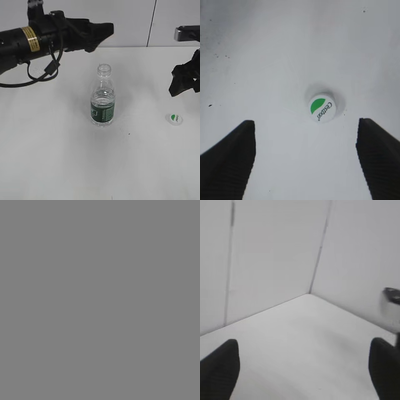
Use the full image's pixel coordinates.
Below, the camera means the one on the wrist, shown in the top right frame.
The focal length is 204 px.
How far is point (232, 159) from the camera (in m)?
0.088
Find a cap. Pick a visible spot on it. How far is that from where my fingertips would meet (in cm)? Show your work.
Where the fingertips would meet: at (307, 135), depth ~ 12.1 cm
Cap: at (321, 108), depth ~ 20.6 cm
Forward = object depth - fingertip depth = 20.6 - 12.1 = 8.5 cm
Right of the fingertips ~ 1.4 cm
Down from the fingertips ~ -0.9 cm
Straight-line distance = sqrt(forward**2 + right**2 + down**2) = sqrt(8.5**2 + 1.4**2 + (-0.9)**2) = 8.7 cm
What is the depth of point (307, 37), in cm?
20.7
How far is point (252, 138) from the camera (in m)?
0.115
